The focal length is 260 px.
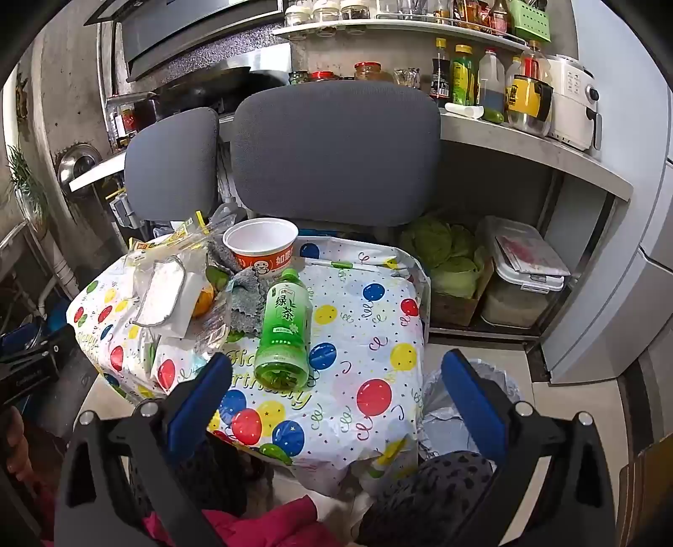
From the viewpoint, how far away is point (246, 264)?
434 mm

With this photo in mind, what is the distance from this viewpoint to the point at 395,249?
48.5 cm

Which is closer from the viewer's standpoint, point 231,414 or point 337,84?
point 231,414

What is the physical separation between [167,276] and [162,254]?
0.253 ft

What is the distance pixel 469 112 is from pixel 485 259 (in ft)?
1.310

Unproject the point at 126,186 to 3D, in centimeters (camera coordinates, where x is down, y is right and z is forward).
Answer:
(-28.8, -62.1, 54.4)

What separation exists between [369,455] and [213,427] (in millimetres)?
203

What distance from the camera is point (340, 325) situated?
0.384 meters

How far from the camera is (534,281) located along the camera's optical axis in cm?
58.9

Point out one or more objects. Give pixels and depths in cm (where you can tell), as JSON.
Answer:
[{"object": "green tea bottle", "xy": [284, 326], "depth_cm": 31.1}, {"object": "lined trash bin", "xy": [443, 426], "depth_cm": 56.3}, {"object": "balloon-print cloth", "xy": [362, 337], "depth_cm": 36.3}, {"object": "lidded box", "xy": [521, 274], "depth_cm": 59.8}, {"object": "orange-and-white paper bowl", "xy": [261, 248]}]

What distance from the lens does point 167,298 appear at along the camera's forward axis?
334 mm

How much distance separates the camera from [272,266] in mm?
448

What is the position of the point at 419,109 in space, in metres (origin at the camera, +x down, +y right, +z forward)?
(-0.282, 0.137, 0.337)

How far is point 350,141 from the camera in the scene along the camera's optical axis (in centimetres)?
38.9

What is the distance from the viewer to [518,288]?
0.645 meters

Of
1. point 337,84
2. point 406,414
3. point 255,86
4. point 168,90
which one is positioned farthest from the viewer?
point 255,86

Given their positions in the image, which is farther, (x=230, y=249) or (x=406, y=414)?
(x=230, y=249)

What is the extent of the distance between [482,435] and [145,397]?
0.534 metres
